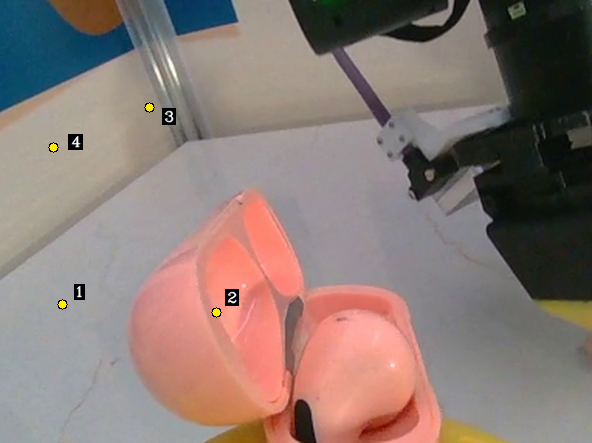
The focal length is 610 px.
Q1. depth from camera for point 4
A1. Around 689 mm

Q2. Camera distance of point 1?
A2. Around 501 mm

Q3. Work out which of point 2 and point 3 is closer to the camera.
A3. Point 2

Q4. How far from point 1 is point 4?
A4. Around 250 mm

